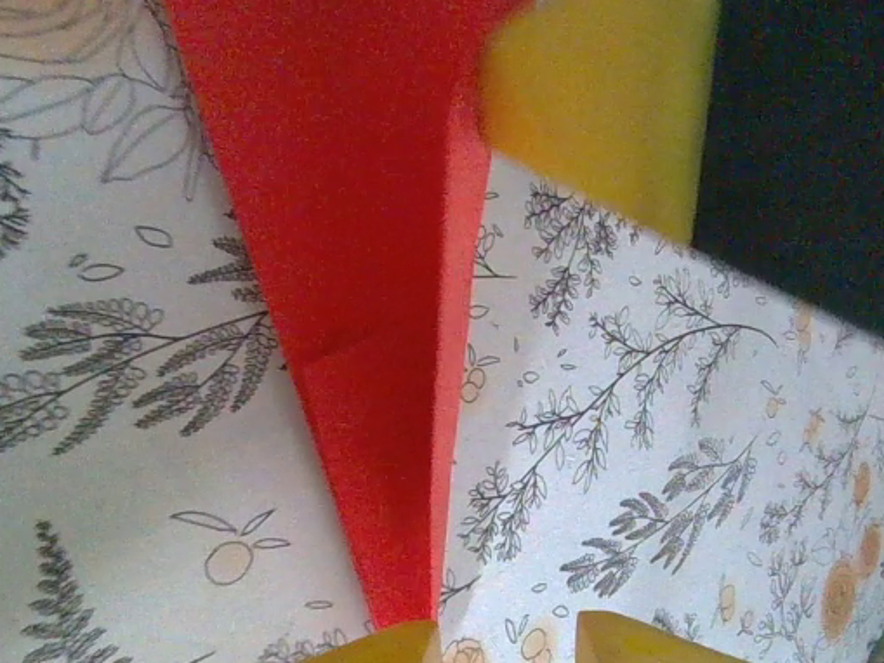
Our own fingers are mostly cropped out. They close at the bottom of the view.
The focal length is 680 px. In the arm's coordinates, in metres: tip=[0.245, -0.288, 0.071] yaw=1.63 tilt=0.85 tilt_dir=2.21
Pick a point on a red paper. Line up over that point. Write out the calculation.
Red paper: pixel (336, 87)
Spot straight below the gripper: (316, 569)
Gap right in the image: about -0.002 m
Gap up in the image: about 0.090 m
Image right, in the arm's axes = (cos(yaw), sin(yaw)) = (cos(1.63), sin(1.63)) = (-0.059, 0.998)
Image up, in the arm's axes = (-sin(yaw), cos(yaw)) = (-0.998, -0.059)
Move = gap right * image right + gap up * image up = -0.002 * (-0.059, 0.998) + 0.090 * (-0.998, -0.059) = (-0.090, -0.007) m
Target = tip + move = (0.245, -0.288) + (-0.090, -0.007) = (0.155, -0.295) m
Length of the move = sqrt((-0.090)^2 + (-0.007)^2) = 0.090 m
Lined up to begin with (within 0.02 m)? 0.090 >= 0.02, so no
